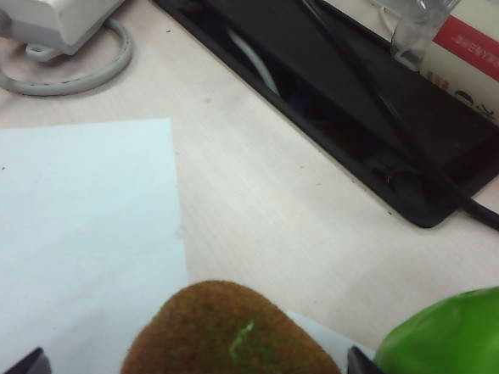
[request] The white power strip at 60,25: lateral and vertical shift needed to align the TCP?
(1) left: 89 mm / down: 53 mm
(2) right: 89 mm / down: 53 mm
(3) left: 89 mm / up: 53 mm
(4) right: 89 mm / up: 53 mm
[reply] (3)
